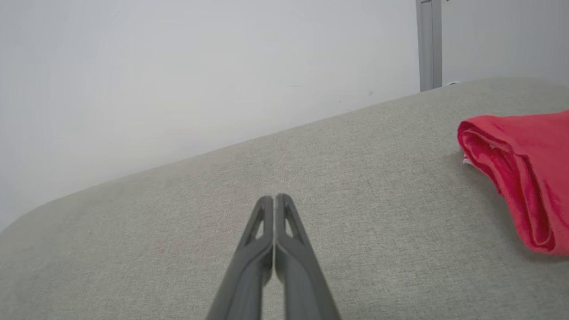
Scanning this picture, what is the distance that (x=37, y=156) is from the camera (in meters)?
0.699

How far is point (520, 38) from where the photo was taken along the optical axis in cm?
58.3

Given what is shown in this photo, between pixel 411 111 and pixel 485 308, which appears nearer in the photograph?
pixel 485 308

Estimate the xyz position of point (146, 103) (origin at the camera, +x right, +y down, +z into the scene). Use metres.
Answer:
(-0.324, -0.133, 0.613)

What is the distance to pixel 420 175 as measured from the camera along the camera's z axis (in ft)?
0.892

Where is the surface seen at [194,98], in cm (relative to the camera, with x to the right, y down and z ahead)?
(-20.6, -14.2, 60.7)

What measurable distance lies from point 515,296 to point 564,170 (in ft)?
0.296

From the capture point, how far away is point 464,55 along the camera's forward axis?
604 millimetres

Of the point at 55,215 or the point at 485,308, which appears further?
the point at 55,215

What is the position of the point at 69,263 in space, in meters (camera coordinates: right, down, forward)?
(-0.281, 0.135, 0.333)

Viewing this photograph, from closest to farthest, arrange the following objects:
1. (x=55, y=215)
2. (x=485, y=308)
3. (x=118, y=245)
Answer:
(x=485, y=308)
(x=118, y=245)
(x=55, y=215)

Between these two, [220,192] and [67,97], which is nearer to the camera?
[220,192]

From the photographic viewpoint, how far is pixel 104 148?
681mm

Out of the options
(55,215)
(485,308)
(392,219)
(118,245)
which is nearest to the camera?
(485,308)

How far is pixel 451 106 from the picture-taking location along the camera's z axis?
1.190 feet

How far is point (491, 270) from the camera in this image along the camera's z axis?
7.46 inches

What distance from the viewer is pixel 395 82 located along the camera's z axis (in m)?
0.586

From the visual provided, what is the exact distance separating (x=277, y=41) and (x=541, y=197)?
0.483 metres

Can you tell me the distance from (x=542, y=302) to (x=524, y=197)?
6.5cm

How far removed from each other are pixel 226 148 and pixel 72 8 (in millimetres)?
429

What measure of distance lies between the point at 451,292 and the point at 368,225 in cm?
7.5

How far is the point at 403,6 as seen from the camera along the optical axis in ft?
1.665

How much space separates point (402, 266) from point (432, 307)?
1.23 inches
